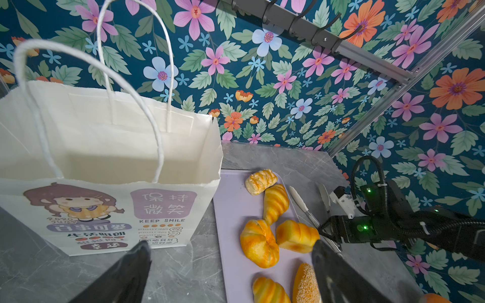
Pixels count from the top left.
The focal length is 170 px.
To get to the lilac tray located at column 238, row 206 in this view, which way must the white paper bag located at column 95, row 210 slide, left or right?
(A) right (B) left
(A) right

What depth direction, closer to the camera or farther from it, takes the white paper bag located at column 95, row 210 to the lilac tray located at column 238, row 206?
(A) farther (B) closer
(A) farther

